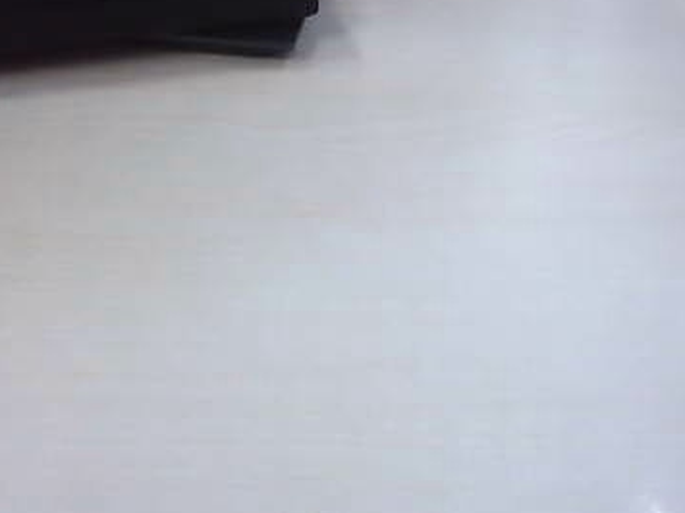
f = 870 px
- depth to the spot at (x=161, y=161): 34 cm
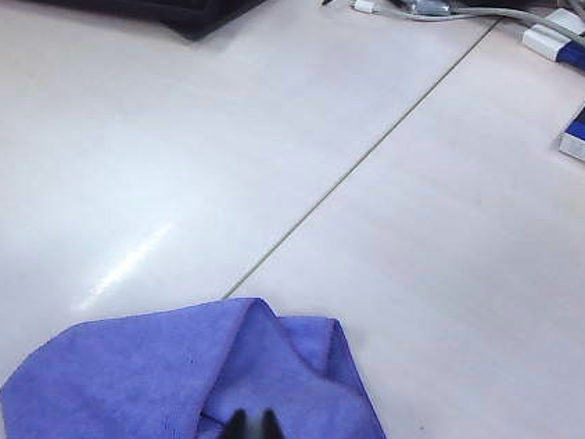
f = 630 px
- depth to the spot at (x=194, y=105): 59 cm
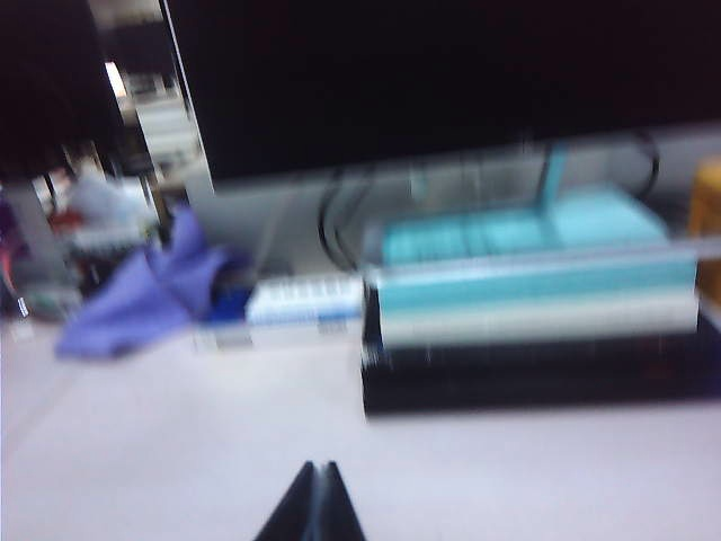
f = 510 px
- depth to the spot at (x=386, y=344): 44 cm
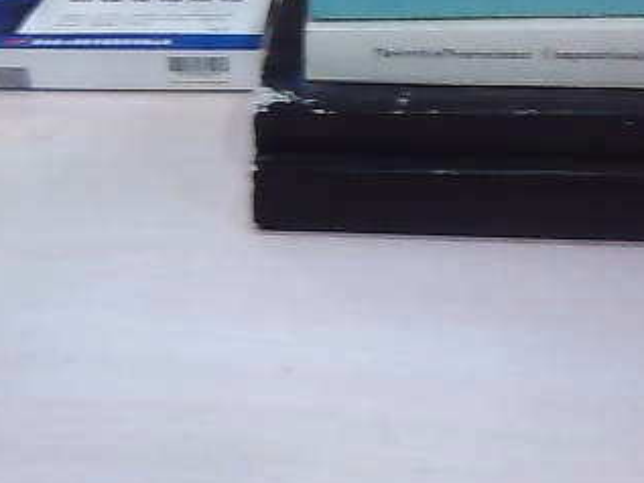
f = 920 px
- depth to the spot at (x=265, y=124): 36 cm
